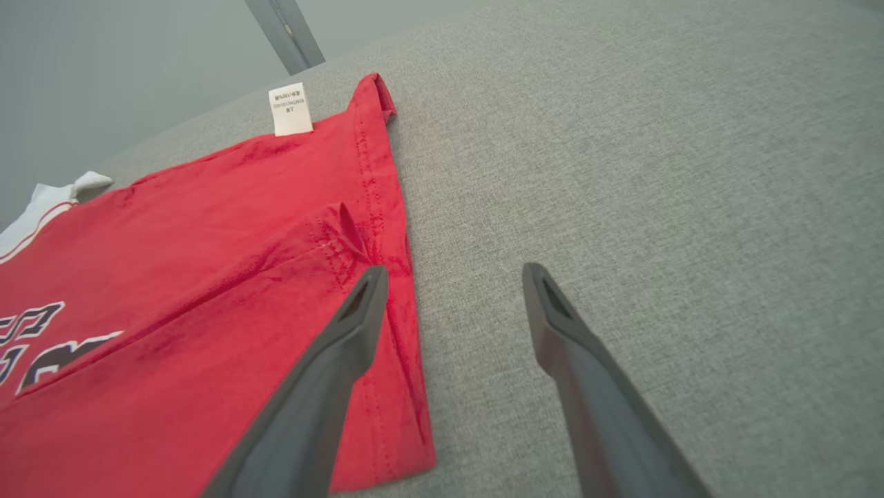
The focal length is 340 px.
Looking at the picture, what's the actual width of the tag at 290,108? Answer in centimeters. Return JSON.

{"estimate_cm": 2.5}

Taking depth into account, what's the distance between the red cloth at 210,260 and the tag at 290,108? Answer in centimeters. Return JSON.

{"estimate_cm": 11.3}

